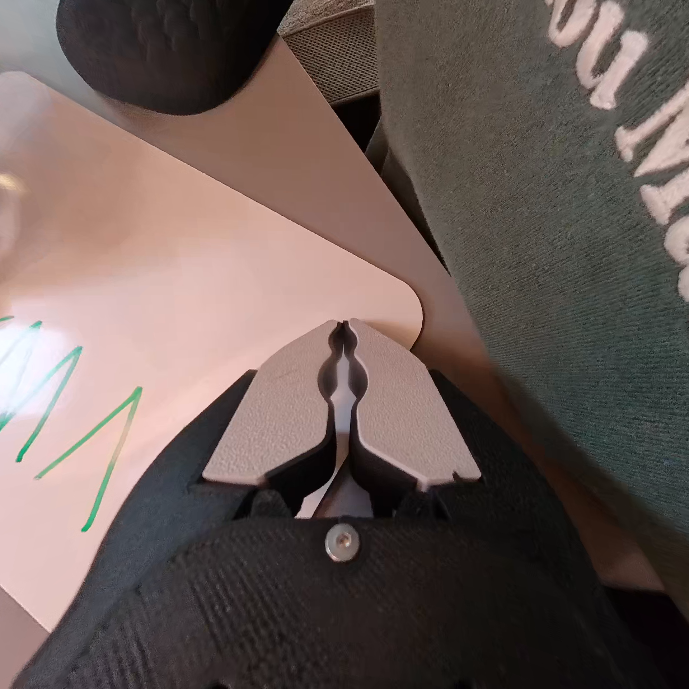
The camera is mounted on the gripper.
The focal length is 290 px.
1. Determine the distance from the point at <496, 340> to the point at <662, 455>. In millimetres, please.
66
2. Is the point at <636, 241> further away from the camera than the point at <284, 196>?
No.
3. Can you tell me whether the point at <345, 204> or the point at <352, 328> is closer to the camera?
point at <352, 328>
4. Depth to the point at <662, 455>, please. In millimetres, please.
96
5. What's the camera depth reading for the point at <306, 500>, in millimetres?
138
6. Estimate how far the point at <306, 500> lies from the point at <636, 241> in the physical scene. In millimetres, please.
152
